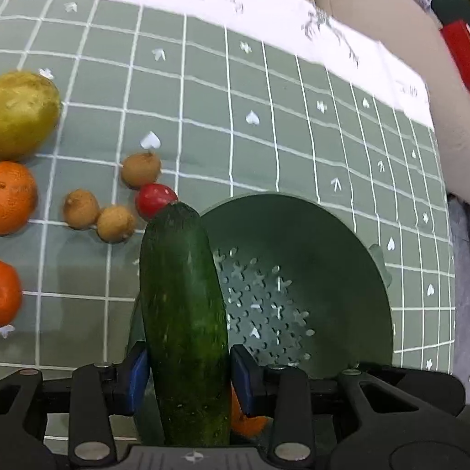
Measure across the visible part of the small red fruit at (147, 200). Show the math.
Real span ≈ 2.8 cm
Edges: (136, 208), (169, 186)
Span in pixels = √((169 - 136)² + (208 - 186)²) = 40 px
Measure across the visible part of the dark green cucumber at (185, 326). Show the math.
Real span ≈ 3.3 cm
Edges: (145, 333), (226, 319)
Span in pixels = √((226 - 145)² + (333 - 319)²) = 82 px
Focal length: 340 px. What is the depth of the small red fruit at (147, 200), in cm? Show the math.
Depth = focal length × real span / span in pixels = 340 × 2.8 / 40 = 23.8 cm
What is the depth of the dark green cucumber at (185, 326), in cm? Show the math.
Depth = focal length × real span / span in pixels = 340 × 3.3 / 82 = 13.7 cm
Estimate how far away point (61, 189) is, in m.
0.228
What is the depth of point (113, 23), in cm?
25.9
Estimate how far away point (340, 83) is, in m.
0.363
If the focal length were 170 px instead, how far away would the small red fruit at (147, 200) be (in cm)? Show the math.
Depth = focal length × real span / span in pixels = 170 × 2.8 / 40 = 11.9 cm
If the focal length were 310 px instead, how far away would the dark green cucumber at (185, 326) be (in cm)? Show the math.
Depth = focal length × real span / span in pixels = 310 × 3.3 / 82 = 12.5 cm
